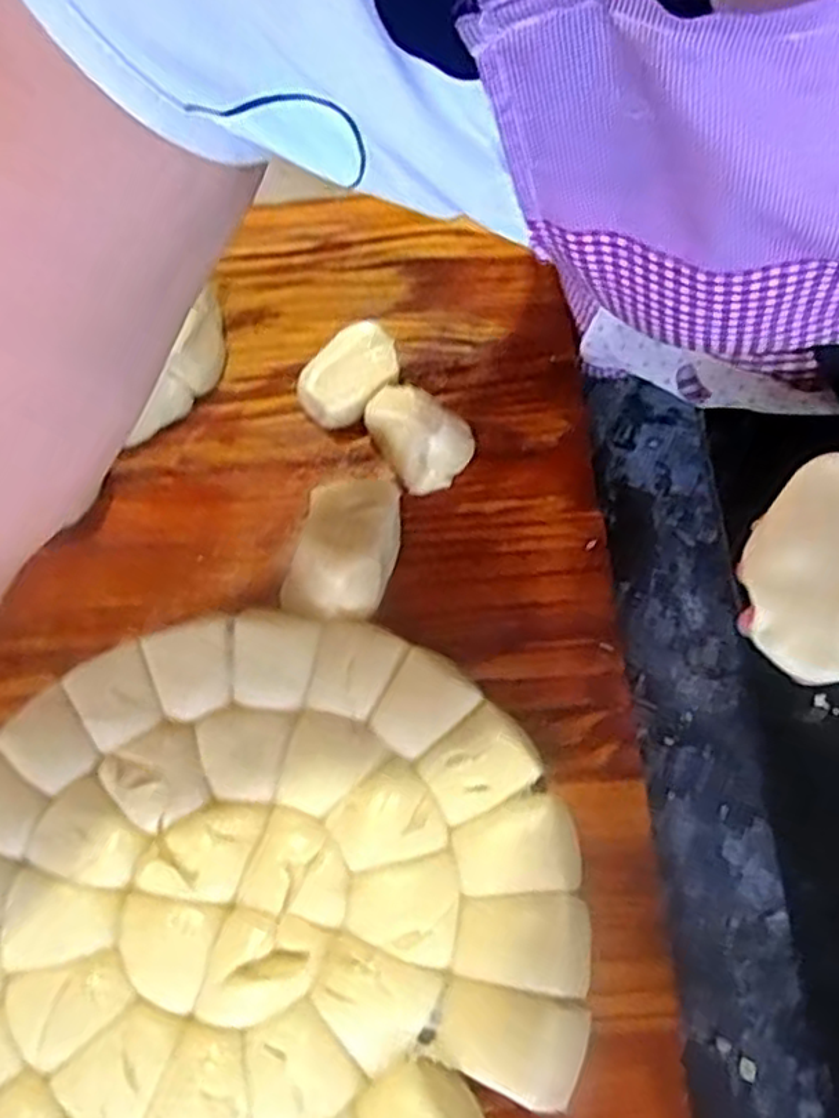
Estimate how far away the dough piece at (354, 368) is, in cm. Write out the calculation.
Endpoints: (388, 333), (308, 417)
True span ≈ 7.8 cm
Span in pixels = √((388 - 308)² + (417 - 333)²) = 116 px
Focal length ≈ 820 px
Distance from the camera = focal length · true span / span in pixels = 820 · 7.8 / 116 = 55.1 cm
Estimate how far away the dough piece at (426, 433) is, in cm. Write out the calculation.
Endpoints: (384, 386), (449, 487)
True span ≈ 7.8 cm
Span in pixels = √((449 - 384)² + (487 - 386)²) = 120 px
Distance from the camera = focal length · true span / span in pixels = 820 · 7.8 / 120 = 53.3 cm
